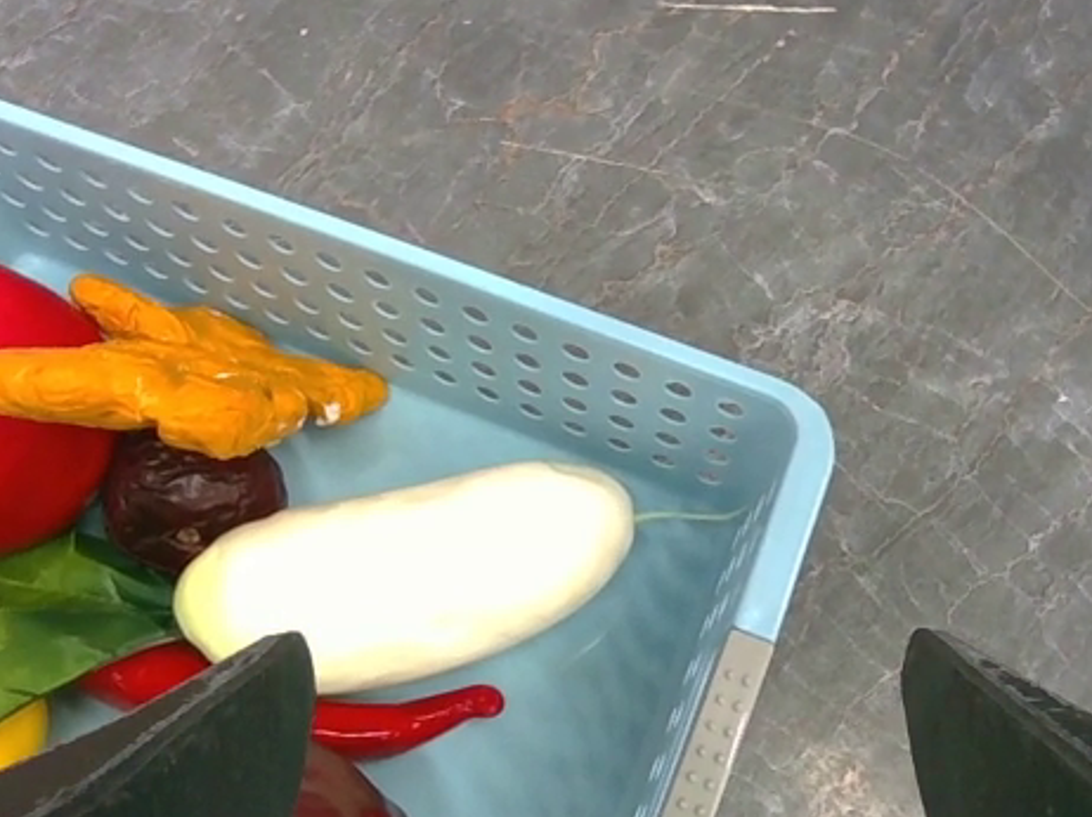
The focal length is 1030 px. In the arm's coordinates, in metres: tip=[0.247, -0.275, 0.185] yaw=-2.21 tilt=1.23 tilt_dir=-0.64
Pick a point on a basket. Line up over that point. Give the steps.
Basket: at (559, 799)
Spot straight below the gripper: (604, 781)
Error right in the picture ≈ -0.014 m
Error up in the picture ≈ -0.005 m
Picture right, in the arm's axes = (cos(yaw), sin(yaw)) = (cos(-2.21), sin(-2.21)) = (-0.597, -0.803)
Picture up, in the arm's axes = (-sin(yaw), cos(yaw)) = (0.803, -0.597)
Move = error right * picture right + error up * picture up = -0.014 * (-0.597, -0.803) + (-0.005) * (0.803, -0.597) = (0.004, 0.014) m
Goal = tip + move = (0.247, -0.275) + (0.004, 0.014) = (0.251, -0.261) m
Length of the move = sqrt(0.004^2 + 0.014^2) = 0.015 m
Lined up already (within 0.02 m)? 0.015 < 0.02, so yes
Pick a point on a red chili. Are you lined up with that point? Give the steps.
Red chili: at (365, 730)
Spot straight below the gripper: (604, 781)
Error right in the picture ≈ -0.068 m
Error up in the picture ≈ 0.012 m
Picture right, in the arm's axes = (cos(yaw), sin(yaw)) = (cos(-2.21), sin(-2.21)) = (-0.597, -0.803)
Picture up, in the arm's axes = (-sin(yaw), cos(yaw)) = (0.803, -0.597)
Move = error right * picture right + error up * picture up = -0.068 * (-0.597, -0.803) + 0.012 * (0.803, -0.597) = (0.050, 0.047) m
Goal = tip + move = (0.247, -0.275) + (0.050, 0.047) = (0.297, -0.228) m
Length of the move = sqrt(0.050^2 + 0.047^2) = 0.069 m
Lined up (within 0.02 m)? 0.069 >= 0.02, so no
